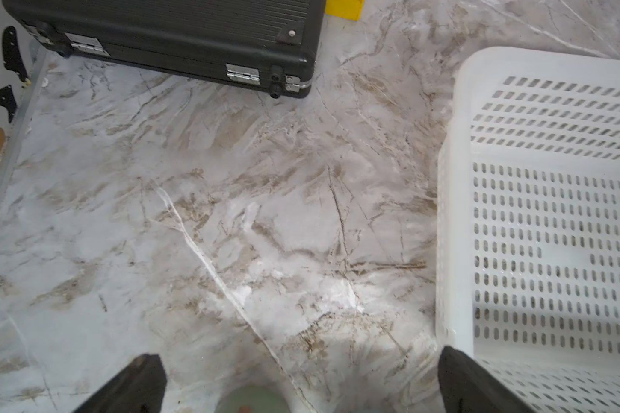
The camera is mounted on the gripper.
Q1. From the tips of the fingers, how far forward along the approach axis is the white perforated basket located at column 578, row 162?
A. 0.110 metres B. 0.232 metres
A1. B

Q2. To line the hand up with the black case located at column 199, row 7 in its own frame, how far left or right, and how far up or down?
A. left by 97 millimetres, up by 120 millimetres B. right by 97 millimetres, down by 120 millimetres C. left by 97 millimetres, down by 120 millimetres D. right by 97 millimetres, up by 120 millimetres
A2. A

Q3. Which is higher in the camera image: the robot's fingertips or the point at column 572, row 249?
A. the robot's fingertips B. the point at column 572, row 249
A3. B

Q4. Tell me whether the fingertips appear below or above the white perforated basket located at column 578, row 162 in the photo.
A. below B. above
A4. A

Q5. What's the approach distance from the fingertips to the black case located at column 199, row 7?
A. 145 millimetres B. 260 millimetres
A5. B

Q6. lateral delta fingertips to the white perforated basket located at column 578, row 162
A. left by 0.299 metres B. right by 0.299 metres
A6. B

